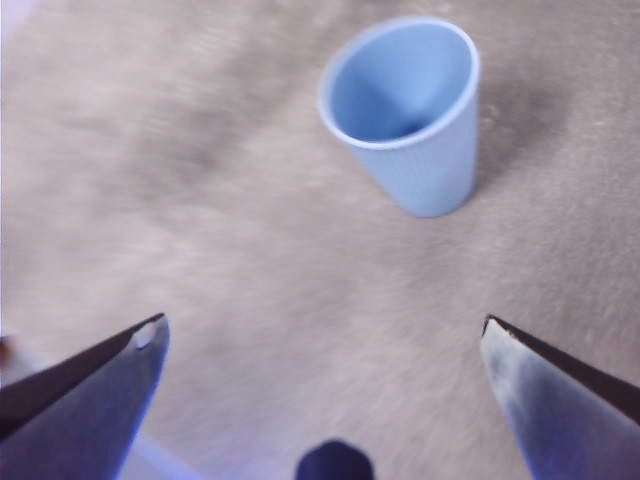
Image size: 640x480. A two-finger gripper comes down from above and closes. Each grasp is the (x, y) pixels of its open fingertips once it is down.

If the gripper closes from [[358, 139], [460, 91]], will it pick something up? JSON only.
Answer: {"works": false, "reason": "too_narrow"}

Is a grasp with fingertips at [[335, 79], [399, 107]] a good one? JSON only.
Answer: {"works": true}

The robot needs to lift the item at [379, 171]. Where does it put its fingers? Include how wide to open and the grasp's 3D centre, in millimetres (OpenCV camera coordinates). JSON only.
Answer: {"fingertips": [[335, 147], [488, 81]], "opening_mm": 90, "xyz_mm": [45, -69, 255]}

